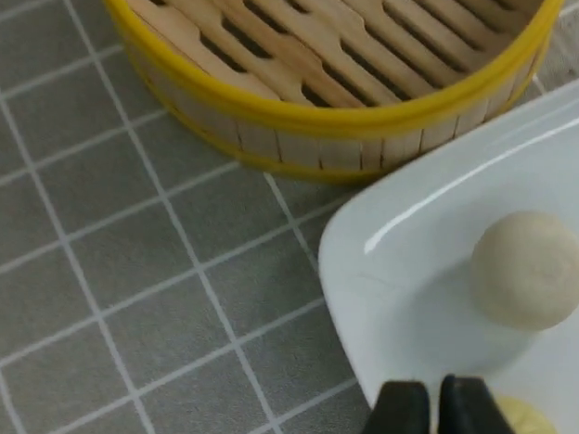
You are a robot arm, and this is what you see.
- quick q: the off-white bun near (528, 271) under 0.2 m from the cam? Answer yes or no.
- No
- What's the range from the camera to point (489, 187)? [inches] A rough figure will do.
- 16 in.
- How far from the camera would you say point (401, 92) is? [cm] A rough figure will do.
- About 39 cm.
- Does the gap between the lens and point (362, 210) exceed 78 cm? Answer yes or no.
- No
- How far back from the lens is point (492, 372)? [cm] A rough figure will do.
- The depth is 38 cm.
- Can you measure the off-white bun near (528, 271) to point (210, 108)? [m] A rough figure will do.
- I get 0.15 m.
